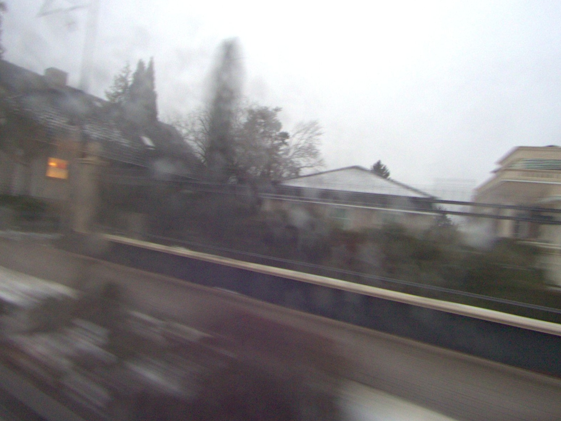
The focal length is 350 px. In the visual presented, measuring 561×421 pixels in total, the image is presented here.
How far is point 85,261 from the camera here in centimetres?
741

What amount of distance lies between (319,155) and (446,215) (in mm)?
41952

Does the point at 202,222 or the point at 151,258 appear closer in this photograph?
the point at 151,258

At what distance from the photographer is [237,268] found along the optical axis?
6214mm

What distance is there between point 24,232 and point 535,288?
13.5 meters

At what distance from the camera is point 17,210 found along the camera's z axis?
1062cm

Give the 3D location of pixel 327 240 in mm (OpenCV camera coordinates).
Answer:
(1019, 625, 7754)

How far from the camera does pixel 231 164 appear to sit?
8085 millimetres

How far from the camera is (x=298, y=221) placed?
319 inches

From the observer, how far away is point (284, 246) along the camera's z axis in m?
7.91

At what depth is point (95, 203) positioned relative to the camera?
8.33 m

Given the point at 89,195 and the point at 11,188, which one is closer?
the point at 89,195

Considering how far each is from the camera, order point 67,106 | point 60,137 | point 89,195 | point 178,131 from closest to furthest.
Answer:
point 89,195
point 60,137
point 67,106
point 178,131

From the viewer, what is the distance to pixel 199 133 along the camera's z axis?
26.2 ft

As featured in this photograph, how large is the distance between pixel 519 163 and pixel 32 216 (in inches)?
1042

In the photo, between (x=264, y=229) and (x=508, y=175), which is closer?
(x=264, y=229)

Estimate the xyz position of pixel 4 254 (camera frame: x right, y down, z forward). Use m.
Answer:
(-5.76, 0.87, 6.95)

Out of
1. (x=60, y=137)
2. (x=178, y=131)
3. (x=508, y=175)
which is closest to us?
(x=60, y=137)

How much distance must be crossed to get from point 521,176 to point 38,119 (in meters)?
24.1

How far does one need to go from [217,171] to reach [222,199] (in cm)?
61

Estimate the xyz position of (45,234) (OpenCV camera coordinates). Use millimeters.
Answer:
(-7827, 772, 11229)

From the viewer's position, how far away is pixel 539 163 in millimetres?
25541

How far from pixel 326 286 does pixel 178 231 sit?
700 centimetres
